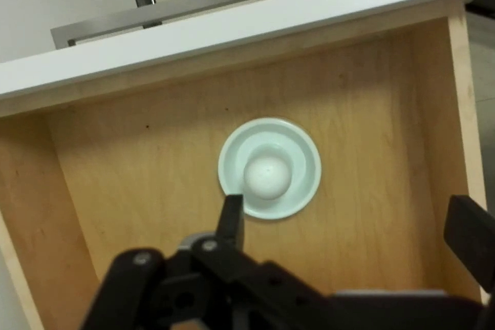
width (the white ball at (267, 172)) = 4 centimetres.
